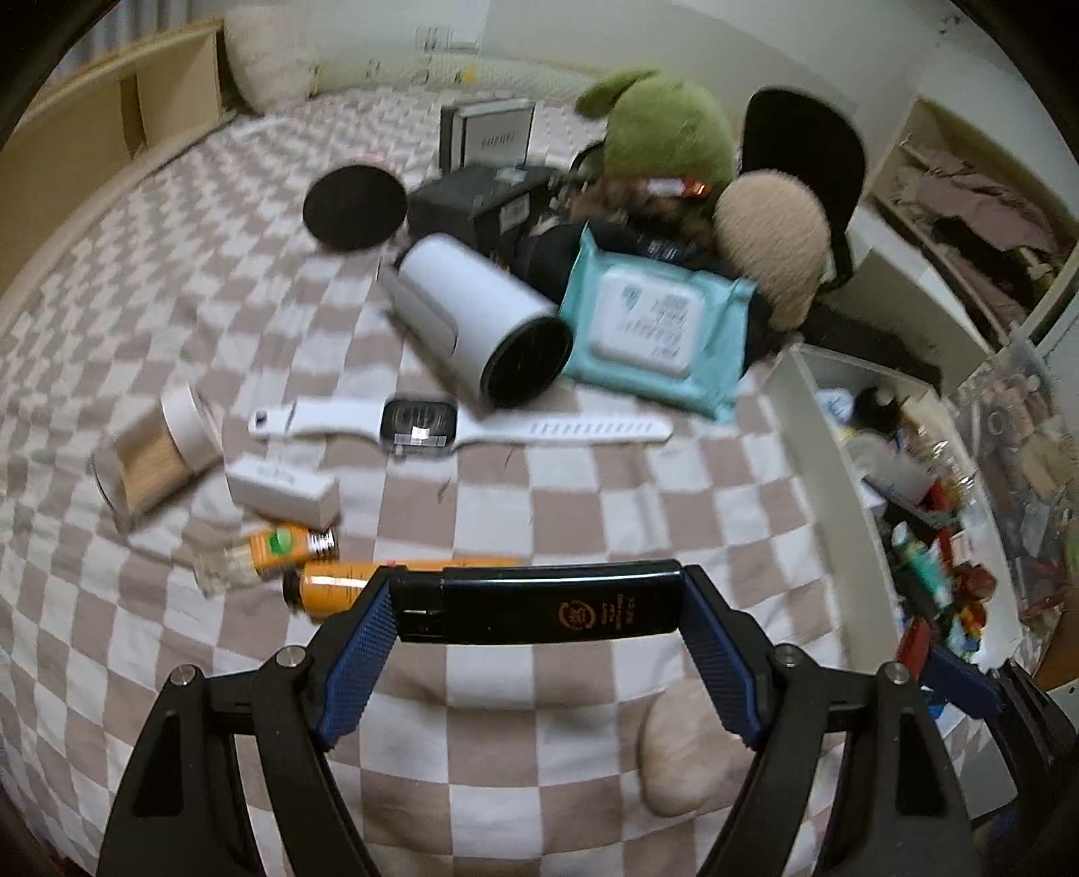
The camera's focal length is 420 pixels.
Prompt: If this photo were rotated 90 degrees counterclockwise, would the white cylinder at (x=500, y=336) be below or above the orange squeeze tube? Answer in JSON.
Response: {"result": "above"}

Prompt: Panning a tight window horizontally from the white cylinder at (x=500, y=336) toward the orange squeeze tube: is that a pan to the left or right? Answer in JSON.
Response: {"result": "left"}

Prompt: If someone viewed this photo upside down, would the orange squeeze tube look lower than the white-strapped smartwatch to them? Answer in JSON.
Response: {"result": "no"}

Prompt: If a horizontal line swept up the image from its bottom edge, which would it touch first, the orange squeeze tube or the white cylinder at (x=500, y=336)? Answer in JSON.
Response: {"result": "the orange squeeze tube"}

